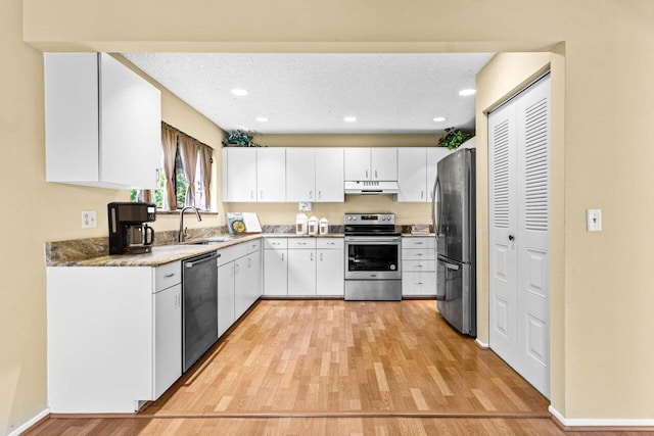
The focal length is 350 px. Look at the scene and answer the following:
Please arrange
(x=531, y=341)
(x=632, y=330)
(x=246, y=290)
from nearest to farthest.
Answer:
(x=632, y=330) → (x=531, y=341) → (x=246, y=290)

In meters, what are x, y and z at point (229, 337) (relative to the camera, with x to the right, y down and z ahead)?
(-0.95, 1.17, 3.46)

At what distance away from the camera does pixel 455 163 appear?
11.7ft

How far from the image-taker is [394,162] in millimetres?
5301

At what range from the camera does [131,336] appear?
83.3 inches

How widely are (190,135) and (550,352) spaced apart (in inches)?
159

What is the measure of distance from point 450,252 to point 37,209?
345cm

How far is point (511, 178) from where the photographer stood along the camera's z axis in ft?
8.80

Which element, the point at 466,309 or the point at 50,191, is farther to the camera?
the point at 466,309

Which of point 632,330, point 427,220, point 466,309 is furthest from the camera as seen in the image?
point 427,220

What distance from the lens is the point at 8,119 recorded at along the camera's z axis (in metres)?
1.87

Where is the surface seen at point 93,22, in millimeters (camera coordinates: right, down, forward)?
(-1261, -1054, 1912)

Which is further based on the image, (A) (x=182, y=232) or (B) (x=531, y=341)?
(A) (x=182, y=232)

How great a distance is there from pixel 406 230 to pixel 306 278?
1.77 metres

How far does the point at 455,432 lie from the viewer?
1907 mm

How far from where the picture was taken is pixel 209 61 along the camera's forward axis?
2.94m

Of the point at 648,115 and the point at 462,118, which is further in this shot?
the point at 462,118

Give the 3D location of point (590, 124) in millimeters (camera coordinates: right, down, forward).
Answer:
(1441, -515, 1939)

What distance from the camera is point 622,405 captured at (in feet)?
6.40

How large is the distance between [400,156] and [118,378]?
14.3 feet

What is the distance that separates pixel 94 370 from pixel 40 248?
783 millimetres

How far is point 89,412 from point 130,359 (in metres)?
0.39

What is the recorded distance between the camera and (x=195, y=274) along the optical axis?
2.71m
